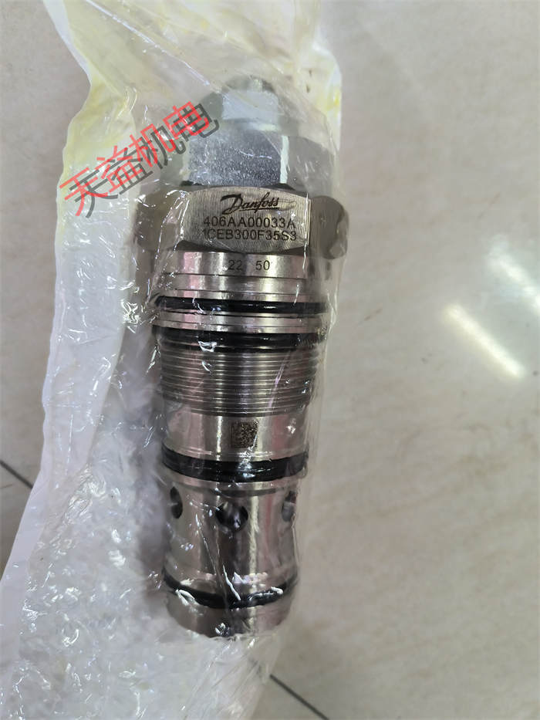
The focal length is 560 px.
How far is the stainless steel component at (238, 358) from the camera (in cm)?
13.9
